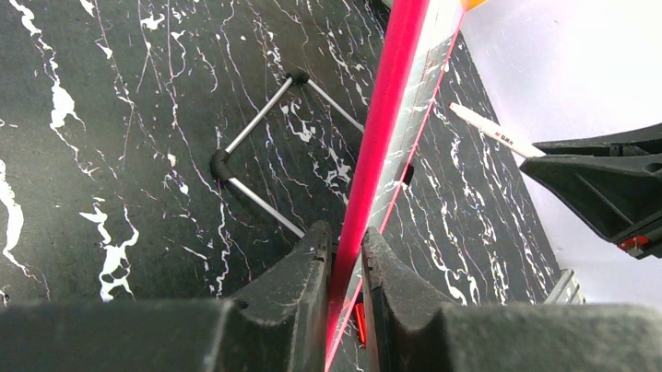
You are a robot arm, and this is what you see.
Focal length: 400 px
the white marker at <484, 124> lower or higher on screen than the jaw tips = higher
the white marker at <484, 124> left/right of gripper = right
